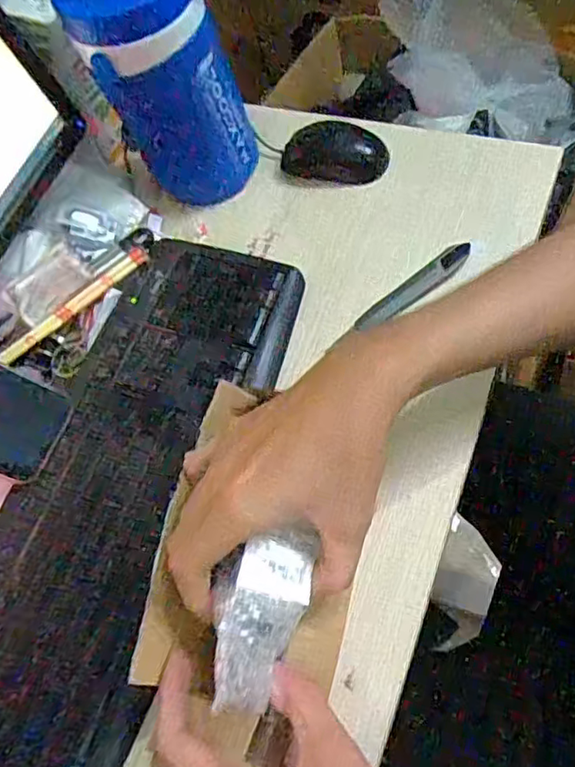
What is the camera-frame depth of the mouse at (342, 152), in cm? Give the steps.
Opposite edges: (285, 144), (390, 159)
Real size across the line of sight ≈ 10.5 cm
Size in the image = √((390 - 285)² + (159 - 144)²) = 106 px
Focal length ≈ 600 px
Distance = focal length × real size / size in the image = 600 × 10.5 / 106 = 59.4 cm
